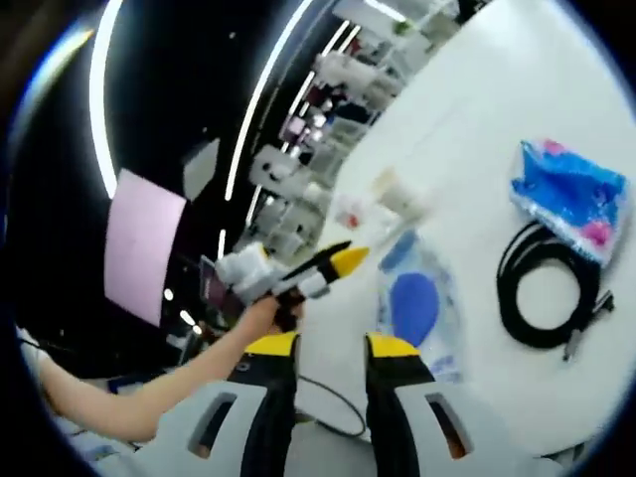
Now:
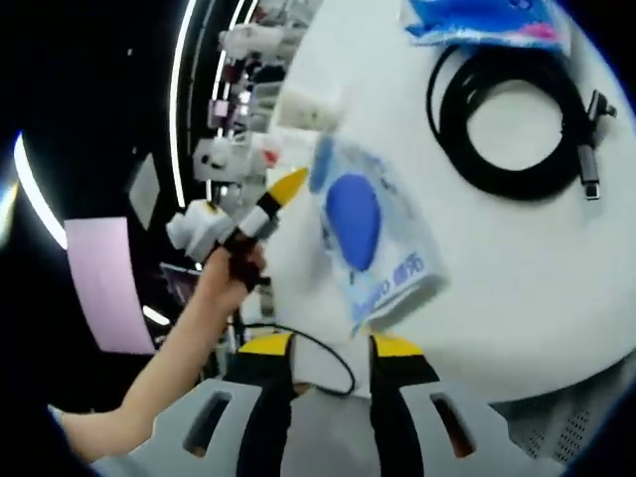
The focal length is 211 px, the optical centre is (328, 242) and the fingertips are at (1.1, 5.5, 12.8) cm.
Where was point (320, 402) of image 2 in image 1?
[329, 439]
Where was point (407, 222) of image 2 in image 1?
[455, 331]
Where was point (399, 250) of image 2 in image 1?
[442, 349]
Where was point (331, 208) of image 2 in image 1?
[395, 294]
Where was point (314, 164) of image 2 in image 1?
[393, 249]
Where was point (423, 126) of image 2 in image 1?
[492, 266]
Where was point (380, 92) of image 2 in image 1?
[467, 213]
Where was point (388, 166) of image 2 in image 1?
[453, 282]
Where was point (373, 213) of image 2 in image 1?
[432, 314]
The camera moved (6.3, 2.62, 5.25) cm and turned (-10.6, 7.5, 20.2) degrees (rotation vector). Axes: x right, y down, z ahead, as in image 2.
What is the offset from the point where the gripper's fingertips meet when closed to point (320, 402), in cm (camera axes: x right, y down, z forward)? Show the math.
Match in image 1: (329, 439)
Lens distortion: too large to triangulate
Estimated depth ≈ 25.1 cm
Right of the camera ≈ -1.2 cm
Down from the camera ≈ 24.2 cm
Offset = (right, down, depth) − fingertips = (-1.2, 24.2, 25.1) − (1.1, 5.5, 12.8) = (-2.3, 18.7, 12.3) cm
Between the fingers? no
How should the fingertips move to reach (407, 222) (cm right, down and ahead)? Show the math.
Match in image 1: (455, 331)
Lens distortion: too large to triangulate
Estimated depth ≈ 14.1 cm
Right of the camera ≈ 5.6 cm
Down from the camera ≈ -1.5 cm
Offset = (right, down, depth) − fingertips = (5.6, -1.5, 14.1) − (1.1, 5.5, 12.8) = (4.5, -7.0, 1.3) cm
Between the fingers? no
